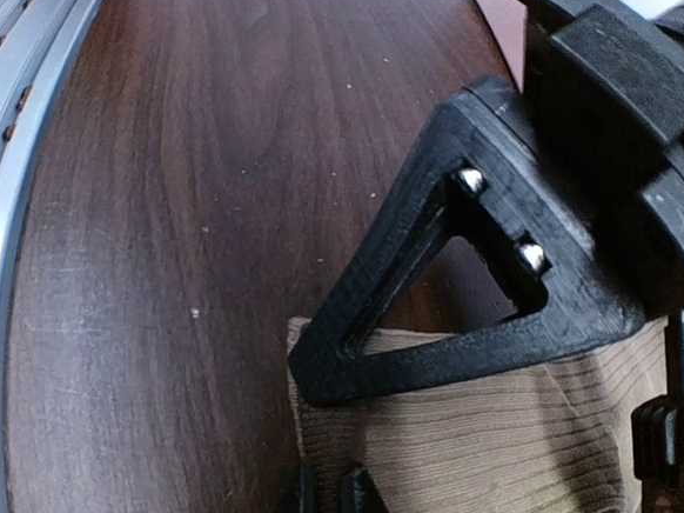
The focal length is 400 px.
Input: How far from the tips of my gripper is the tan-brown ribbed sock in m? Digits only.
Output: 0.066
